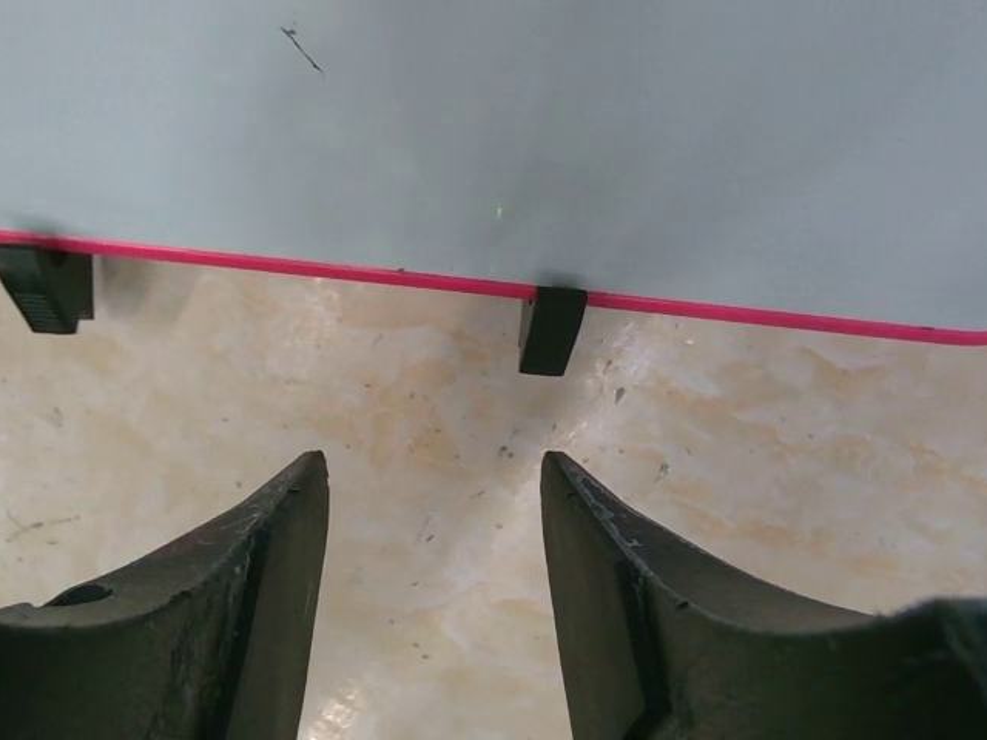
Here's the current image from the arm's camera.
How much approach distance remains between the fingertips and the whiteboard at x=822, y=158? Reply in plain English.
Along where the gripper points, the separation between its tips and the whiteboard at x=822, y=158 is 87 mm.
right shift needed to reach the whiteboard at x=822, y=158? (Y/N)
Y.
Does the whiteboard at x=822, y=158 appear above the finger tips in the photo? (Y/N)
Y.
